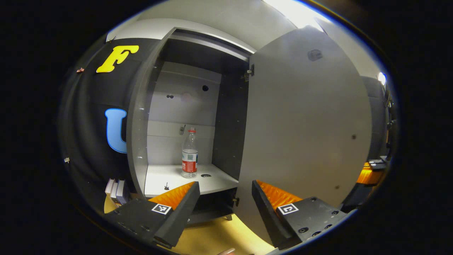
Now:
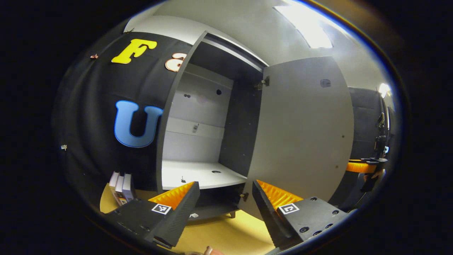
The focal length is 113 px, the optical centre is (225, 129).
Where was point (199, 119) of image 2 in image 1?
[185, 119]
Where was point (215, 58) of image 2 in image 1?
[192, 53]
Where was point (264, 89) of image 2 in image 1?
[250, 79]
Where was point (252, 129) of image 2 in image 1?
[240, 127]
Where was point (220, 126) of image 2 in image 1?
[210, 125]
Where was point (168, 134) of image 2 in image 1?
[155, 138]
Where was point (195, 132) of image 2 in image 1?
[182, 134]
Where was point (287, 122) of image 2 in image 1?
[279, 117]
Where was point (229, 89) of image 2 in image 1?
[217, 84]
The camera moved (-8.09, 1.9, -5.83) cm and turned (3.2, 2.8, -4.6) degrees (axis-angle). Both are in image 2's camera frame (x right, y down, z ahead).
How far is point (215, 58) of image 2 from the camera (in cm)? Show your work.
Match in image 1: (192, 53)
Lens distortion: too large to triangulate
Estimated depth ≈ 44.3 cm
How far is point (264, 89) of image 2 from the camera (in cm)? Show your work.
Match in image 1: (250, 79)
Lens distortion: too large to triangulate
Estimated depth ≈ 45.2 cm
